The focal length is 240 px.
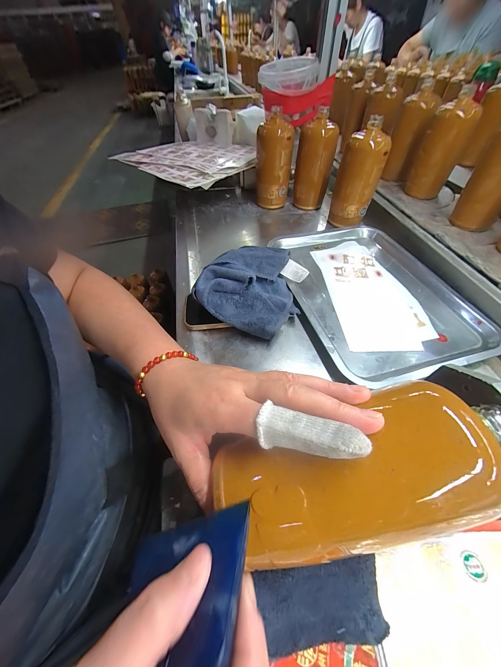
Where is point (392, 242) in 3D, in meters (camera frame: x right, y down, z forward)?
(0.295, -0.190, 0.499)

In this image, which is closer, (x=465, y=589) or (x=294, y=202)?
(x=465, y=589)

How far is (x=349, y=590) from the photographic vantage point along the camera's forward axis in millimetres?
166

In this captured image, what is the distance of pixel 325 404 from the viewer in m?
0.14

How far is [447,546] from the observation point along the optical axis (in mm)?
206

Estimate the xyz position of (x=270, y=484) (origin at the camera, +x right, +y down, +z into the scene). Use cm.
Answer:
(1.1, 8.9, 14.1)

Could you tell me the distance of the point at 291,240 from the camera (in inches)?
19.77

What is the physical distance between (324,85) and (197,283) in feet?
2.02

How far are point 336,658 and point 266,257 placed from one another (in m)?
0.40

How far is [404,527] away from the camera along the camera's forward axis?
0.12 m

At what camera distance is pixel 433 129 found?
52.5cm

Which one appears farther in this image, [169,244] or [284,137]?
[169,244]

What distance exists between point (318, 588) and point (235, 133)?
0.98m

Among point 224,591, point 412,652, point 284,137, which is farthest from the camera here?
point 284,137

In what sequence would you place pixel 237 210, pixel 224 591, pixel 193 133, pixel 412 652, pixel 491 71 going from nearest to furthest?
pixel 224 591 → pixel 412 652 → pixel 237 210 → pixel 193 133 → pixel 491 71

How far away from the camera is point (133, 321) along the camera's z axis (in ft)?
0.84

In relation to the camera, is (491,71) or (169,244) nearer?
(491,71)

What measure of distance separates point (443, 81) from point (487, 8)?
1181mm

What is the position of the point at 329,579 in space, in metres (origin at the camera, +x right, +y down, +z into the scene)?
(0.055, 0.170, 0.166)

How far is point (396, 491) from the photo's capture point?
4.84 inches

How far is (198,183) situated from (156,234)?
1.64 metres

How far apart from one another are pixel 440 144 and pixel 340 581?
2.618 ft

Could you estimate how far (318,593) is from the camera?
6.53 inches
